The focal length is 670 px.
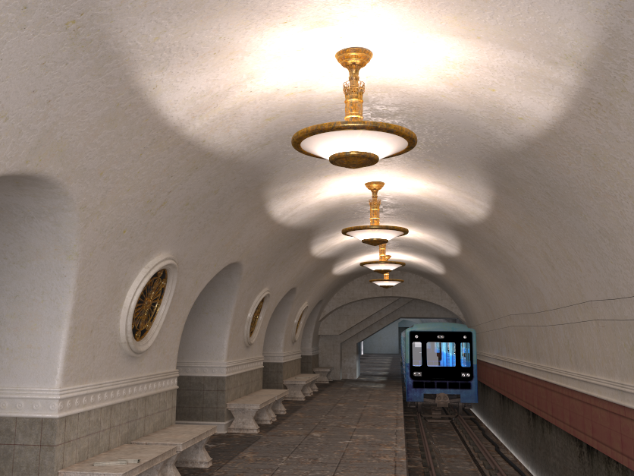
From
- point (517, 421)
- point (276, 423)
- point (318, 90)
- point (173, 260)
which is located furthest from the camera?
point (517, 421)

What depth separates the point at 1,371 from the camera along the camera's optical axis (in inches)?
243

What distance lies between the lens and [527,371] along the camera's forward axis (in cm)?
1343

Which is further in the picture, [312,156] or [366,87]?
[366,87]

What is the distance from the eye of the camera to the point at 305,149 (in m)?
5.51

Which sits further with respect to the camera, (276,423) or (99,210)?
(276,423)

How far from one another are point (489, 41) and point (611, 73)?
2.91 feet

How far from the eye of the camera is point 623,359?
7.63 metres

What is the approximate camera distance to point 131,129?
531cm

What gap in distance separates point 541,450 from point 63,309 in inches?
391

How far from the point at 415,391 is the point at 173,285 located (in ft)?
46.0

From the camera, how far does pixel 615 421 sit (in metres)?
8.06

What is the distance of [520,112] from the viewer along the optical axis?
587 cm

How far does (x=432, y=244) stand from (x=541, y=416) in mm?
4786

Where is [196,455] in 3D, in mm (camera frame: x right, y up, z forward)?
(-1578, -2855, 8856)

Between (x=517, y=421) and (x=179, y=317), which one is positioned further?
(x=517, y=421)

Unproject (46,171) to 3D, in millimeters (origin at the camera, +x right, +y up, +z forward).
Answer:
(-1954, 483, 4827)

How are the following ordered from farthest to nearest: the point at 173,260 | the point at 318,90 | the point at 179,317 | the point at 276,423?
the point at 276,423 → the point at 179,317 → the point at 173,260 → the point at 318,90

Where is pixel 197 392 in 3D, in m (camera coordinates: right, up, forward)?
(-2.12, -2.73, 11.97)

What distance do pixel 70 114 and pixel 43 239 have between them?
5.34 feet

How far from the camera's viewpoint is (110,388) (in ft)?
23.3

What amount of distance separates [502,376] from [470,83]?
12.5 metres

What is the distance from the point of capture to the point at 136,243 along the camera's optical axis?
6900 millimetres
